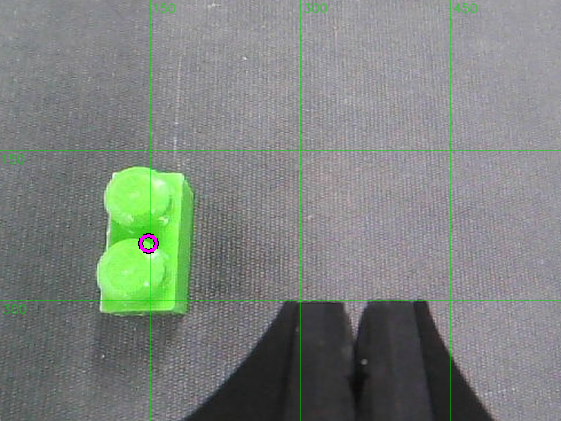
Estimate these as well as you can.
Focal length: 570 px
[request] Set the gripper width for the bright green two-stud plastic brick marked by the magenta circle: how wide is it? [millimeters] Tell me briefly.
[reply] Best guess: 40 millimetres.
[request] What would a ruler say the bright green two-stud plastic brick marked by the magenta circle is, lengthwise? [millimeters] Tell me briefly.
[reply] It's 63 millimetres long.
